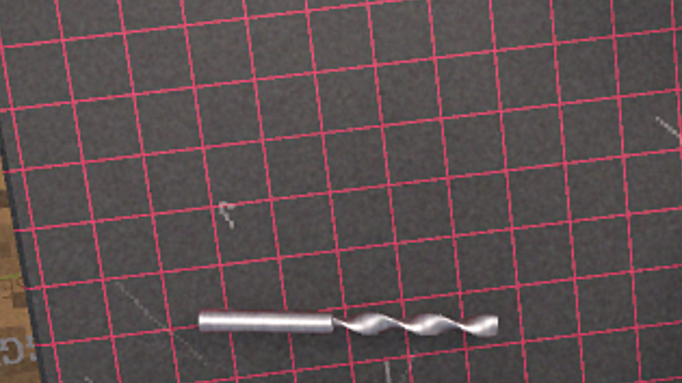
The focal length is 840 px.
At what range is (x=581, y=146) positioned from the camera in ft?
0.516

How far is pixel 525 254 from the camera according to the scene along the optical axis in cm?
15.9

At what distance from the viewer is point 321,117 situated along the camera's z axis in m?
0.156

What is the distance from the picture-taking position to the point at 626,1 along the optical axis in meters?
0.155

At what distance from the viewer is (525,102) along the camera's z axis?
0.156 meters

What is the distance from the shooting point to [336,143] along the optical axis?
157 millimetres

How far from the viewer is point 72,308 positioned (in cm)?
15.9

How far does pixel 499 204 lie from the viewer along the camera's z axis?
6.22 inches

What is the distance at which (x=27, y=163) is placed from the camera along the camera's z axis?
6.16 inches
